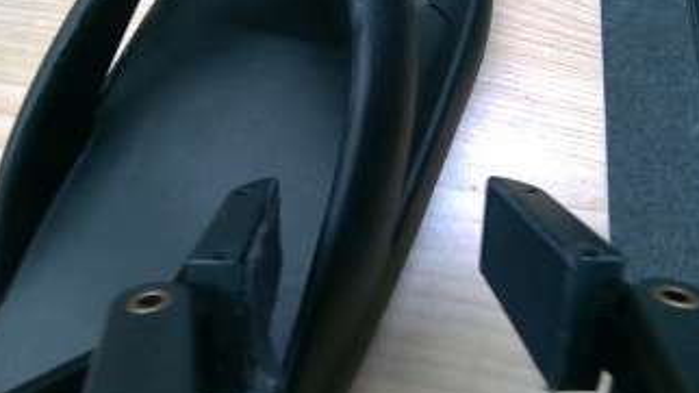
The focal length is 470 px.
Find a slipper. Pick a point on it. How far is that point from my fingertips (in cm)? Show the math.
Where the fingertips would meet: pixel (379, 207), depth ≈ 11.2 cm
Slipper: pixel (289, 77), depth ≈ 17.3 cm
Ahead = object depth - fingertip depth = 17.3 - 11.2 = 6.1 cm
Right of the fingertips ≈ -2.8 cm
Down from the fingertips ≈ -4.4 cm
Distance = sqrt(ahead^2 + right^2 + down^2) = sqrt(6.1^2 + (-2.8)^2 + (-4.4)^2) = 8.0 cm
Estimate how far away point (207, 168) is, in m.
0.157
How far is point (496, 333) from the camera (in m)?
0.140
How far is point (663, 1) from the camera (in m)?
1.087
